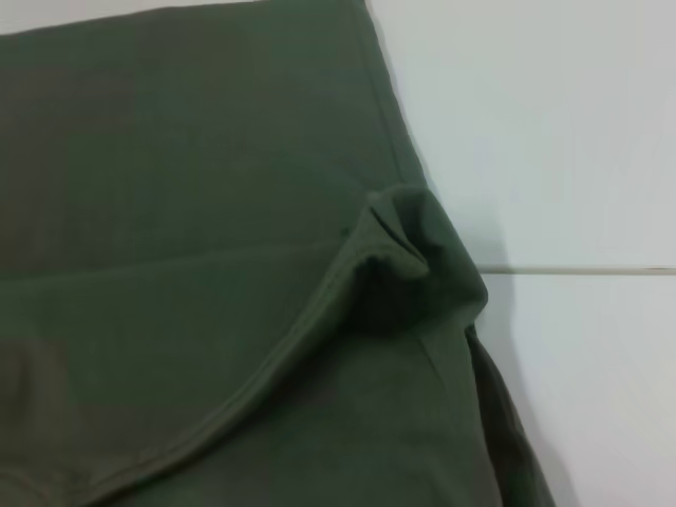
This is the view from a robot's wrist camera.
The z-distance from the camera to the surface at (245, 419) is 9.5 inches.
Between the shirt at (190, 158) and the surface at (119, 69), the one closer to the camera is the shirt at (190, 158).
Of the surface at (330, 367) and the surface at (560, 196), the one in front from the camera's view is the surface at (330, 367).
